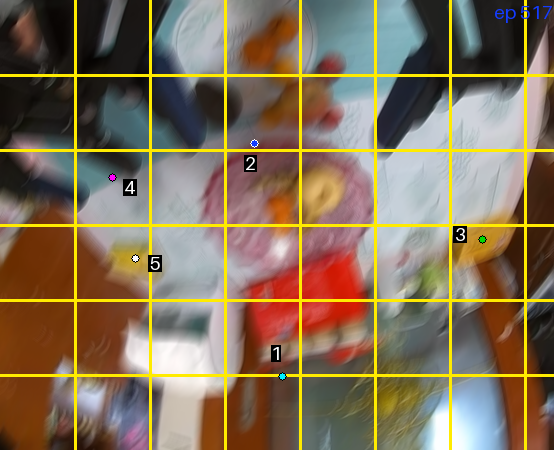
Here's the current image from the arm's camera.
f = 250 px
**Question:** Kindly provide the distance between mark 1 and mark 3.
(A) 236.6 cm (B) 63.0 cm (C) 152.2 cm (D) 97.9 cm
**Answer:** (B)

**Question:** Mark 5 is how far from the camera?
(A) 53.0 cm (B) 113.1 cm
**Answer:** (A)

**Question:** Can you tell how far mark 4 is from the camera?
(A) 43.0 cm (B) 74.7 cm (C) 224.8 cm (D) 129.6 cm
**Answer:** (A)

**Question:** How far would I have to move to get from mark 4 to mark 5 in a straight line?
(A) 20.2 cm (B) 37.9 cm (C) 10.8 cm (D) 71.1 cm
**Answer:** (A)

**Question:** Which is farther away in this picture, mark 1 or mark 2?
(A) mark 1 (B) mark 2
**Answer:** (A)

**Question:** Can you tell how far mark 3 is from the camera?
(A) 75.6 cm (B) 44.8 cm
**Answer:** (B)

